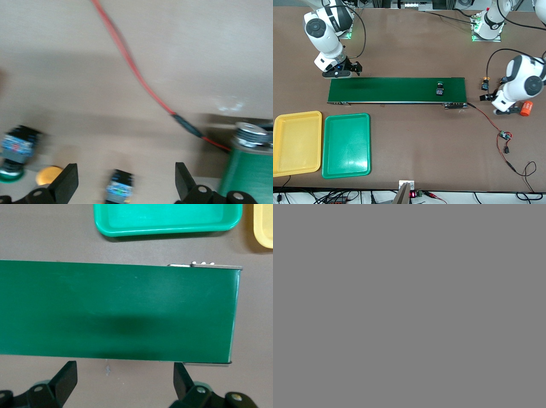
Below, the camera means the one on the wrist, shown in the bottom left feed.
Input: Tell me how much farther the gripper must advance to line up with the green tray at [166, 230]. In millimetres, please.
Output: 141 millimetres.
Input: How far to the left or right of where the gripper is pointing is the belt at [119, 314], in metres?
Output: Left 0.016 metres.
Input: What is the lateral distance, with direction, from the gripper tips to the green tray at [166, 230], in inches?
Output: Right 2.4 inches.
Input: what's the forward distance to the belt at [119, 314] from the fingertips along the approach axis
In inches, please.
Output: 3.8 inches.
